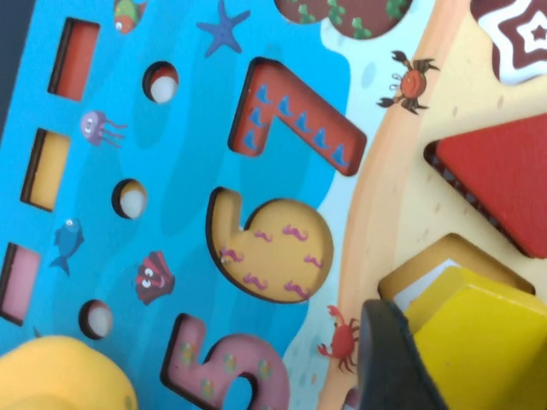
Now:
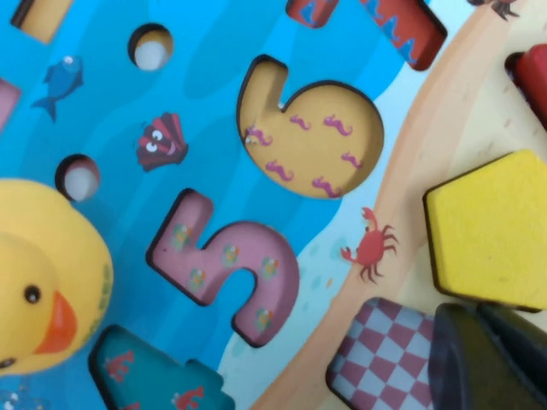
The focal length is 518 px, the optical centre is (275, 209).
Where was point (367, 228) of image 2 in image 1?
[336, 324]
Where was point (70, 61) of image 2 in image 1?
[70, 223]
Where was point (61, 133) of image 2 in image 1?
[76, 284]
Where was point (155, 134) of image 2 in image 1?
[147, 272]
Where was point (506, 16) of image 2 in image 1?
[416, 110]
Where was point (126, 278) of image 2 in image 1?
[149, 398]
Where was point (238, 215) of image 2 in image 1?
[226, 330]
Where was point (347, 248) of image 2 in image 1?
[323, 345]
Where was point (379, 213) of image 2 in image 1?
[343, 308]
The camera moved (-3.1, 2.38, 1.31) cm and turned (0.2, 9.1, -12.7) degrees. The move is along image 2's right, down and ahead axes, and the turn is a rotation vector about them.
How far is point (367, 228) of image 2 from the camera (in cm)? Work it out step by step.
Same point in image 1: (336, 324)
Lens distortion: small
With the camera's turn undone = (336, 324) rotated by (-0.2, -9.1, 12.7) degrees = (227, 327)
Disparity in x = 227 - 367 = -140 px
Pixels from centre = 227 - 275 = -48 px
Depth = (focal length * move right - pixels from centre * move ahead) / disparity = (518 * (-3.1) - (-48) * 1.31) / (-140) = (-1605.8 - (-62.88)) / (-140) = -1542.92 / (-140) = 11.0 cm
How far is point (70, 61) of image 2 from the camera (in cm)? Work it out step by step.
Same point in image 1: (70, 223)
Lens distortion: small
With the camera's turn undone = (70, 223) rotated by (-0.2, -9.1, 12.7) degrees = (-30, 167)
Disparity in y = 167 - 61 = 106 px
Pixels from centre = 167 - 209 = -42 px
Depth = (focal length * move down - pixels from centre * move ahead) / disparity = (518 * 2.38 - (-42) * 1.31) / 106 = (1232.84 - (-55.02)) / 106 = 1287.86 / 106 = 12.1 cm
